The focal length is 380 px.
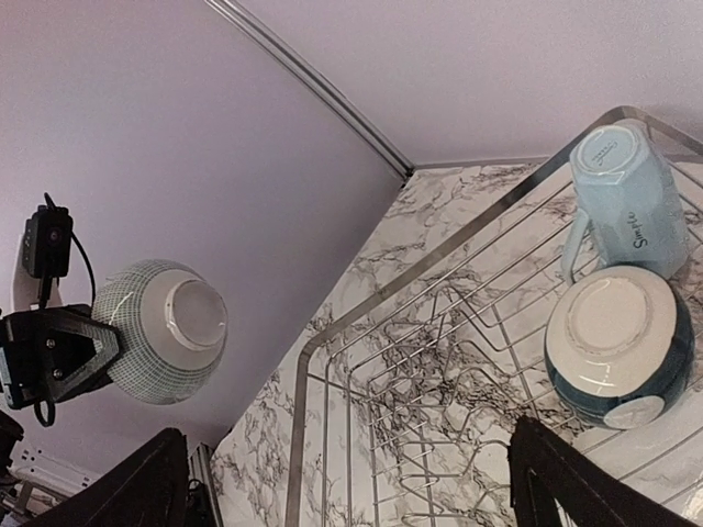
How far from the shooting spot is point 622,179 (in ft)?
0.601

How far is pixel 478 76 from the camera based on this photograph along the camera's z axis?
427mm

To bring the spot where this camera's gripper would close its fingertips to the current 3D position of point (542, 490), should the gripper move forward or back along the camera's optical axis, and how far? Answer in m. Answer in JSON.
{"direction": "back", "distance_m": 0.017}

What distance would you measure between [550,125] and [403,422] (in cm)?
40.2

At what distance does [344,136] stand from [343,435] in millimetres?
557

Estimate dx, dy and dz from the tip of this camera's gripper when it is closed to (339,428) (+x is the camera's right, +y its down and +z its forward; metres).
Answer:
(-0.004, 0.159, 0.350)

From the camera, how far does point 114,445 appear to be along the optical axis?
60.2cm

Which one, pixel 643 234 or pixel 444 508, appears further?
pixel 444 508

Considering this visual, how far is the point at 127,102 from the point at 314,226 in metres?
0.426

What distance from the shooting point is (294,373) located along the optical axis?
60.4 cm

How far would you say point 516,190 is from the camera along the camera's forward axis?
29.6 cm

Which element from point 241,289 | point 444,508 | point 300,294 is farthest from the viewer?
point 300,294

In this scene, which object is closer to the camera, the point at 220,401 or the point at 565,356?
the point at 565,356

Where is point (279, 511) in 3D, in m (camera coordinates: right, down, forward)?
(-0.083, 0.329, 0.418)

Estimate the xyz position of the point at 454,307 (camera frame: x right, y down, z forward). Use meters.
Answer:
(0.131, 0.055, 0.428)

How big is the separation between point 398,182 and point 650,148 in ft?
2.113

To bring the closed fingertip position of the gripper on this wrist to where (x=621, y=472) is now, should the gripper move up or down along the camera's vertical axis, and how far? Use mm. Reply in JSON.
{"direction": "down", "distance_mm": 98}

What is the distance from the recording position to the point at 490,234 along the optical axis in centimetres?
45.5

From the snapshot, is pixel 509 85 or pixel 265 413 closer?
pixel 509 85

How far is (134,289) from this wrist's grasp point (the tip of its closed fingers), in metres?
0.187

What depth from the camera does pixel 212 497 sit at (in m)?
0.538

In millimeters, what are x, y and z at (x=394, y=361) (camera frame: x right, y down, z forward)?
(64, 123, 449)

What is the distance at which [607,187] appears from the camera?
7.57 inches

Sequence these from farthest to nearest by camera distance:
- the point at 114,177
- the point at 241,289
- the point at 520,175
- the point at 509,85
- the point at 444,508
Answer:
the point at 241,289, the point at 114,177, the point at 520,175, the point at 509,85, the point at 444,508

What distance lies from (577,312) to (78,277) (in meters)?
0.699

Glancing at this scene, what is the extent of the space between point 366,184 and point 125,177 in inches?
18.52

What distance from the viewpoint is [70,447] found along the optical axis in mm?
559
